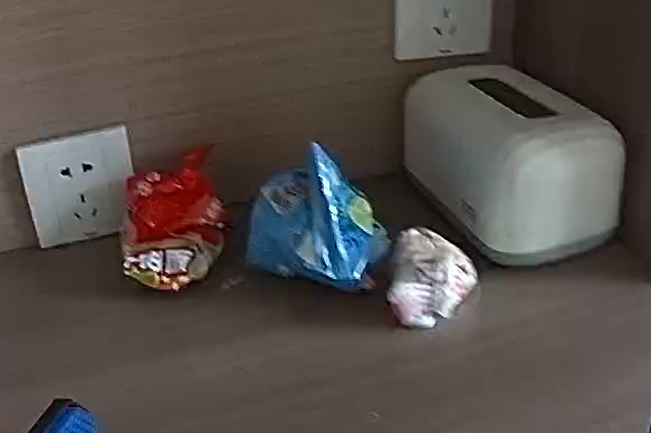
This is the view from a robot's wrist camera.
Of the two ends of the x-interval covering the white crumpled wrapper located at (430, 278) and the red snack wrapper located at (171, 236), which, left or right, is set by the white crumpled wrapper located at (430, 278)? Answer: right
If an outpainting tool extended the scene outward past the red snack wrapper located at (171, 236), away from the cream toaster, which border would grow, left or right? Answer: left
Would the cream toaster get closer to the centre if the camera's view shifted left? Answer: no
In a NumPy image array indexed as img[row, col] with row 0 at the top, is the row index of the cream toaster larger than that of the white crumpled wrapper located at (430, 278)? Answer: no
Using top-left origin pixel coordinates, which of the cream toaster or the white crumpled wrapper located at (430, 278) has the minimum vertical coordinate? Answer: the cream toaster
